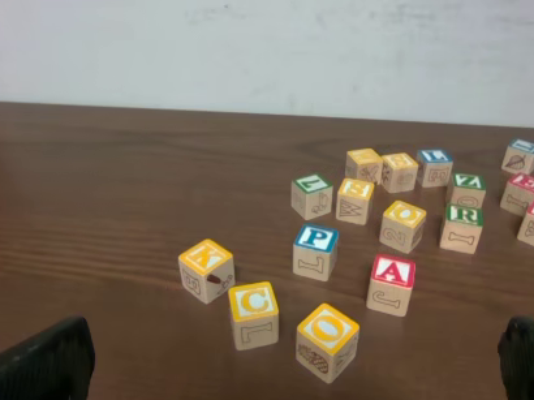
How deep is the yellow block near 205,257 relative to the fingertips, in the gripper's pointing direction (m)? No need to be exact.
0.19 meters
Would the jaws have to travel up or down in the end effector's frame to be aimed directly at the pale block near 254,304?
down
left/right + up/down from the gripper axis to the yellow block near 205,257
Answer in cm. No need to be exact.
7 centimeters left, 11 centimeters down
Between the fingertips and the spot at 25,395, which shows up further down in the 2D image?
the spot at 25,395
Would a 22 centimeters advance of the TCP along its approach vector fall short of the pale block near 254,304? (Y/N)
N
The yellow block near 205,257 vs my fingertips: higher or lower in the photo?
higher
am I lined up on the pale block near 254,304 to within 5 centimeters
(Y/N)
N
